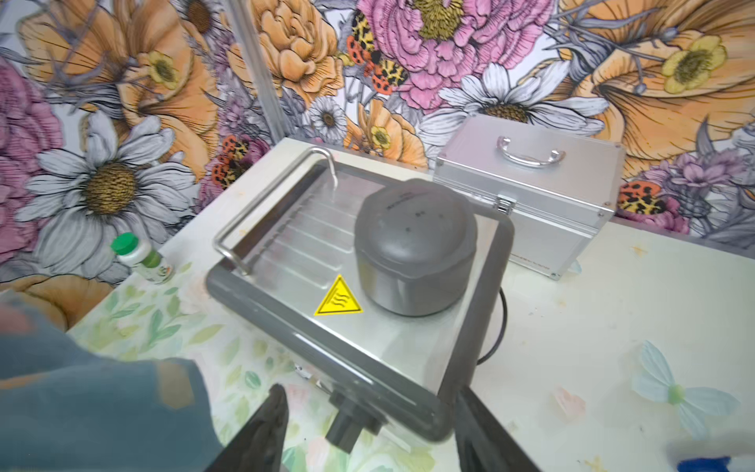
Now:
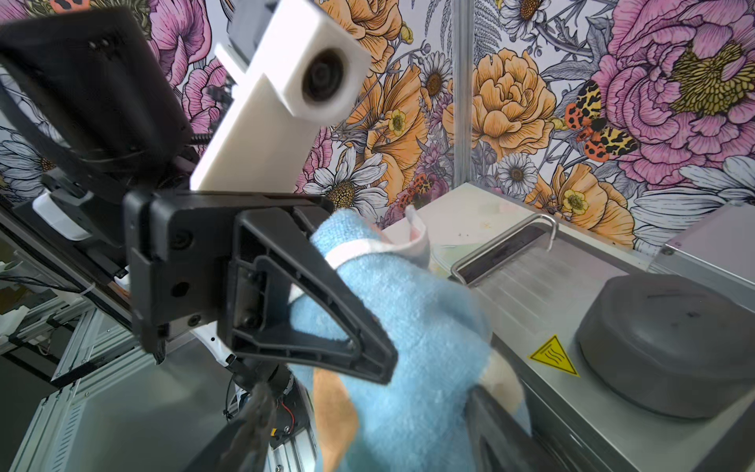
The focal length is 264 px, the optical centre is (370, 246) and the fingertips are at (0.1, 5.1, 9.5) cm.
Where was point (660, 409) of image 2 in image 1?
[422, 312]
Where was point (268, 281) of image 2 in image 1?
out of view
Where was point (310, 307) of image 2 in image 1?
out of view
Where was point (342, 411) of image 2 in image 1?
out of view
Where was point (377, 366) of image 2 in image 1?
out of view
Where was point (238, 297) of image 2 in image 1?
out of view
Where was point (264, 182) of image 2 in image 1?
out of view
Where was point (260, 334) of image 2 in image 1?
out of view
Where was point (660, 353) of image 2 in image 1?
[403, 263]
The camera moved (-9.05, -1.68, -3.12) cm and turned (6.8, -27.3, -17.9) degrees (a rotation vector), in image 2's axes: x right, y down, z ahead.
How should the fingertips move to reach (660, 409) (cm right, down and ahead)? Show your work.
In image 1: (422, 312)
Lens distortion: small
With the camera's turn undone = (422, 312) rotated by (-6.8, 27.3, 17.9) degrees = (545, 406)
Shift in x = 545 − 660 = -115 px
Pixels from centre = 545 − 370 = 175 px
Depth = (focal length × move right − pixels from centre × move ahead) / shift = (264 × (-9.05) − 175 × (-3.12)) / (-115) = (-2389.2 − (-546)) / (-115) = -1843.2 / (-115) = 16.0 cm
Right of the camera ≈ 17.6 cm
Down from the camera ≈ 9.2 cm
From the fingertips = (right, down, depth) − fingertips = (17.6, 9.2, 16.0) − (0.1, 5.1, 9.5) = (17.5, 4.1, 6.5) cm
Between the fingers? no
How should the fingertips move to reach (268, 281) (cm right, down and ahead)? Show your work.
In image 1: out of view, so can't triangulate
Depth by eye ≈ 11.9 cm
Right of the camera ≈ -4.6 cm
Down from the camera ≈ 1.4 cm
From the fingertips = (right, down, depth) − fingertips = (-4.6, 1.4, 11.9) − (0.1, 5.1, 9.5) = (-4.7, -3.7, 2.4) cm
Between the fingers? no
